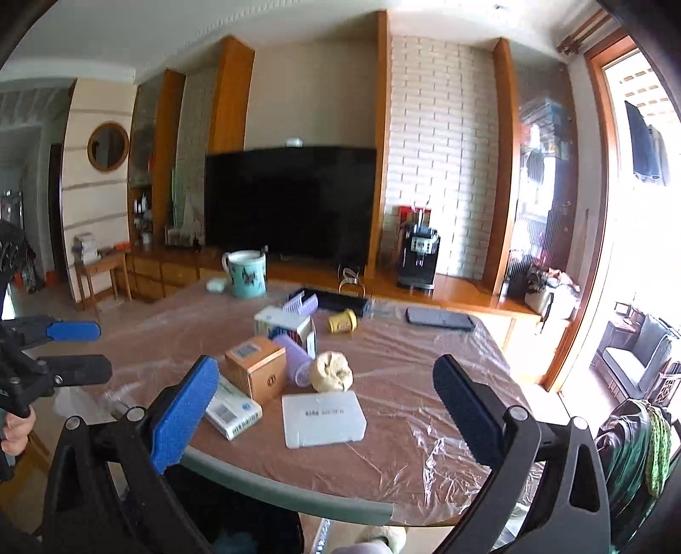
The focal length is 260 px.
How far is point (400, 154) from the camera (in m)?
1.57
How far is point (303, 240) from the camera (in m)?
1.62
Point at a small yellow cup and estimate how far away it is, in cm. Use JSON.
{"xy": [341, 321], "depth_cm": 42.8}
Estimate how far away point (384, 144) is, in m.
1.29
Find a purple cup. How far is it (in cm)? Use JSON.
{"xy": [294, 356], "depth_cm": 30.8}
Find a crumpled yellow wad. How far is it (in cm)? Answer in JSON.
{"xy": [332, 371], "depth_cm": 29.8}
